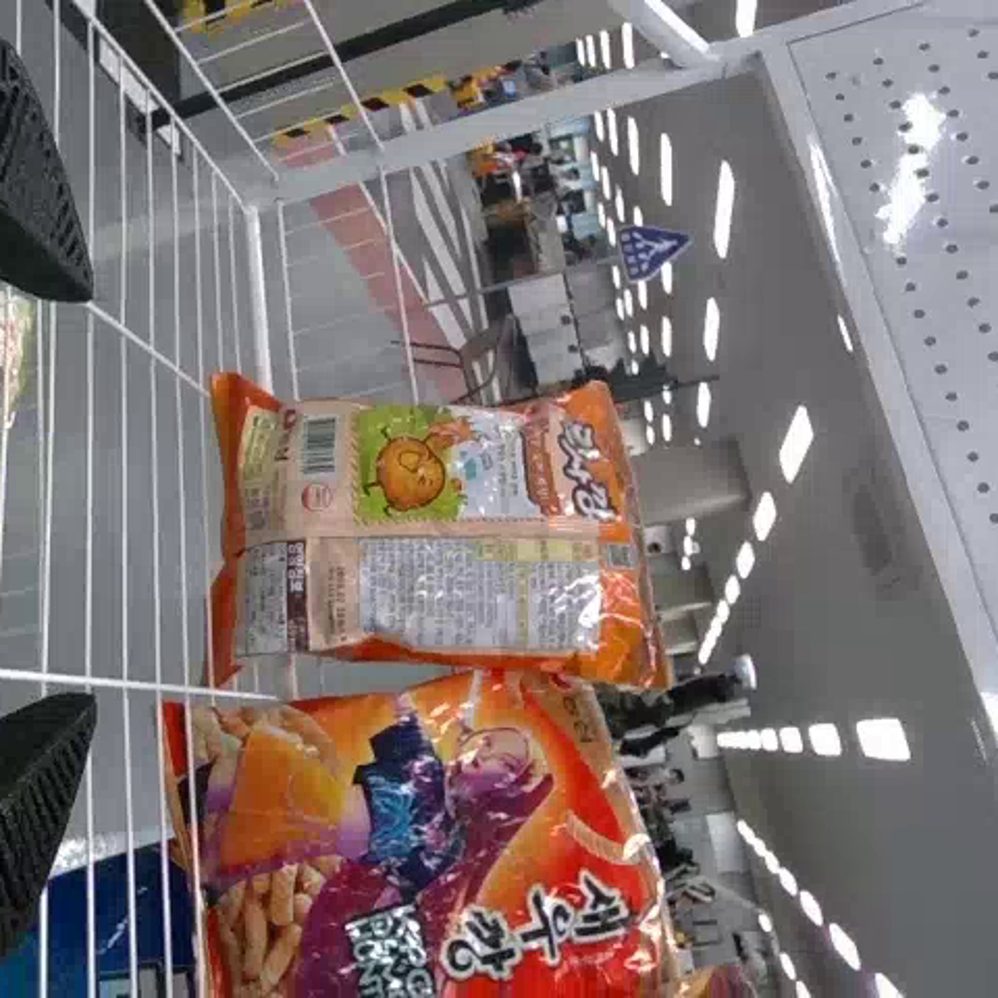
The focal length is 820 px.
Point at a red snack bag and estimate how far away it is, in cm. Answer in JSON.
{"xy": [441, 841], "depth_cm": 35.9}
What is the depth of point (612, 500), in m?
0.420
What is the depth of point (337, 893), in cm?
34.4
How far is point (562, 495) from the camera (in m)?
0.408
